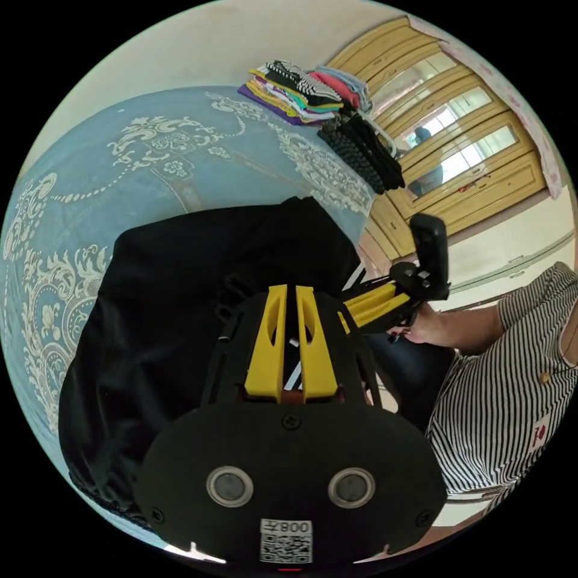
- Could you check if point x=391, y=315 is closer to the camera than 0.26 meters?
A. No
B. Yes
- B
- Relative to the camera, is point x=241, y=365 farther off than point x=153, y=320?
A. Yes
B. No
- B
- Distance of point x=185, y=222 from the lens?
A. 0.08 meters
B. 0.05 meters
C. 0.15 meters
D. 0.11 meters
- C
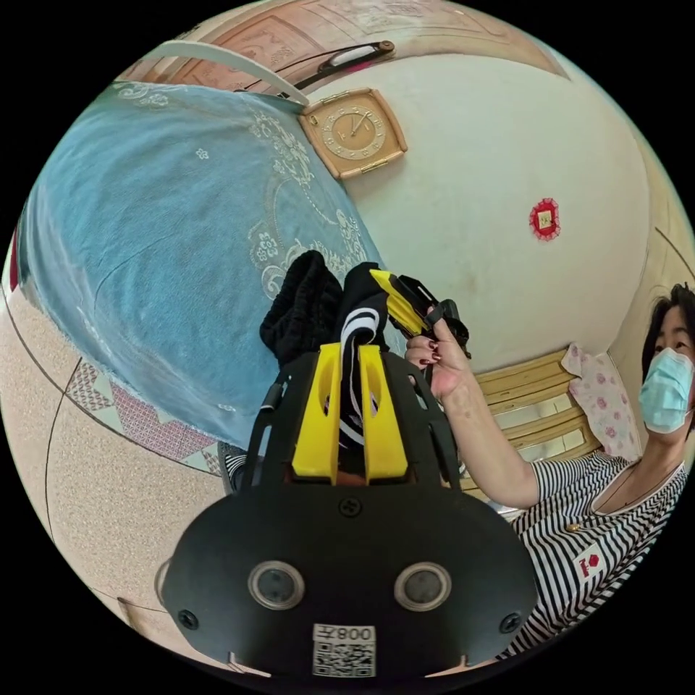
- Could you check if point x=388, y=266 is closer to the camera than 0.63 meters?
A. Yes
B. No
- B
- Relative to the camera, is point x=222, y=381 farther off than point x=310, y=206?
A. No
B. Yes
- A
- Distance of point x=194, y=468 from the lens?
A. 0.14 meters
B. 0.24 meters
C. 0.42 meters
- C
